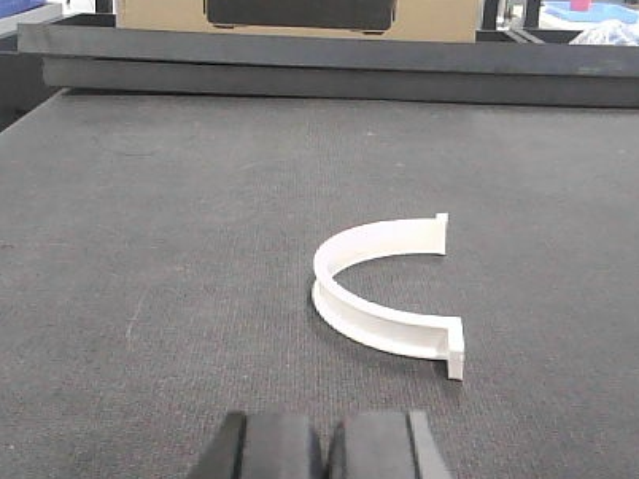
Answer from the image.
Input: Along the viewing direction, how far away is the spot at pixel 75,264?
(A) 300 mm
(B) 548 mm
Output: (B)
Input: is the spot at pixel 245,194 more distant from the lens than the spot at pixel 511,66
(A) Yes
(B) No
Output: (B)
Input: In this photo, does the spot at pixel 45,465 lie less than 800 mm from the point the shot was taken from?
(A) No
(B) Yes
Output: (B)
